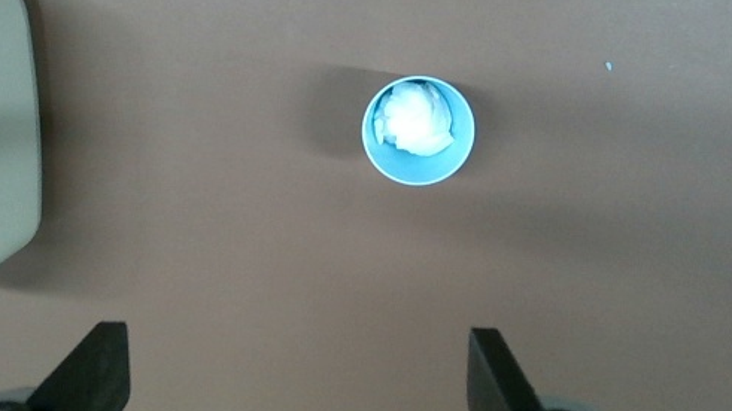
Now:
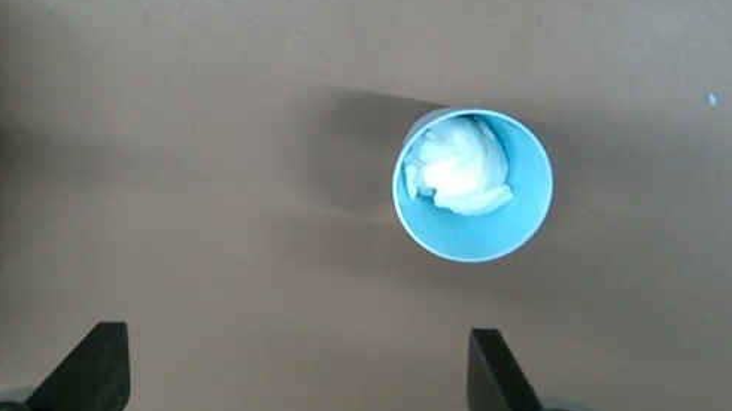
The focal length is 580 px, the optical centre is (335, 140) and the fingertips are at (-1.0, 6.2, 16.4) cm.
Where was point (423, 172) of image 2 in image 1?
[388, 124]
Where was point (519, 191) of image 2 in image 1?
[458, 136]
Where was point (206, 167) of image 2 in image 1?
[228, 127]
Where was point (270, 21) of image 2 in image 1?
[274, 16]
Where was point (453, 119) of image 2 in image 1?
[408, 85]
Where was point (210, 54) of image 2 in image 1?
[230, 41]
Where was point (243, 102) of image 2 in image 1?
[255, 77]
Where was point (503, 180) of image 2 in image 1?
[447, 129]
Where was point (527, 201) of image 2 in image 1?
[461, 142]
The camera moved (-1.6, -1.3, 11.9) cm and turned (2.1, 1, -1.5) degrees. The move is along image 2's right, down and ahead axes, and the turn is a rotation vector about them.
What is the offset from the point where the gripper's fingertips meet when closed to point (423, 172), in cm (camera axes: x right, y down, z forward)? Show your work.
Same point in image 1: (388, 124)
Lens distortion: small
Without the rotation = (388, 124) rotated by (-2.1, -1, 1.5) degrees = (378, 147)
Disparity in x = 378 - 423 = -45 px
Pixels from centre = 378 - 335 = 43 px
Depth = (focal length * move right - pixels from centre * move ahead) / disparity = (580 * (-1.6) - 43 * 11.9) / (-45) = (-928 - 511.7) / (-45) = -1439.7 / (-45) = 32.0 cm
Right of the camera = (x - centre x) * depth / focal length = (423 - 335) * 32.0 / 580 = 4.9 cm
Down from the camera = (y - centre y) * depth / focal length = (172 - 140) * 32.0 / 580 = 1.8 cm
From the fingertips = (right, down, depth) - fingertips = (4.9, 1.8, 32.0) - (-1.0, 6.2, 16.4) = (5.9, -4.4, 15.6) cm
Between the fingers? no
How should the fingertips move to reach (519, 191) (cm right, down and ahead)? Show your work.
Same point in image 1: (458, 136)
Lens distortion: small
Without the rotation = (458, 136) rotated by (-2.1, -1, 1.5) degrees = (447, 160)
Disparity in x = 447 - 519 = -72 px
Pixels from centre = 447 - 335 = 112 px
Depth = (focal length * move right - pixels from centre * move ahead) / disparity = (580 * (-1.6) - 112 * 11.9) / (-72) = (-928 - 1332.8) / (-72) = -2260.8 / (-72) = 31.4 cm
Right of the camera = (x - centre x) * depth / focal length = (519 - 335) * 31.4 / 580 = 10.0 cm
Down from the camera = (y - centre y) * depth / focal length = (191 - 140) * 31.4 / 580 = 2.8 cm
From the fingertips = (right, down, depth) - fingertips = (10.0, 2.8, 31.4) - (-1.0, 6.2, 16.4) = (11.0, -3.4, 15.0) cm
Between the fingers? no
